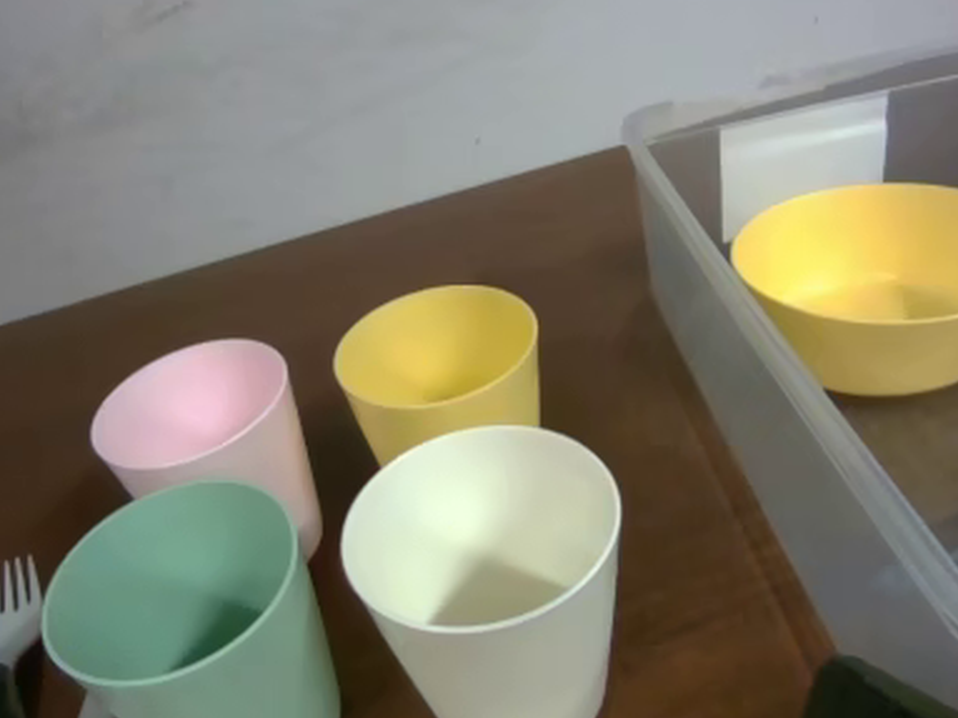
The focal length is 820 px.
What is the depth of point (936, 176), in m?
0.40
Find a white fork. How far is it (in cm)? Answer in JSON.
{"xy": [13, 579], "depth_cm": 37.6}
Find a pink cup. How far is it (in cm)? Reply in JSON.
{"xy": [198, 419], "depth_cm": 34.0}
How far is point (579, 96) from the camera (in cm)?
58.6
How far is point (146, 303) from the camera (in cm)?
58.4
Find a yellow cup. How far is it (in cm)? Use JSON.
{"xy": [436, 356], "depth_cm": 33.7}
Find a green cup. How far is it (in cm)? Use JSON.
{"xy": [186, 639], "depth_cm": 29.1}
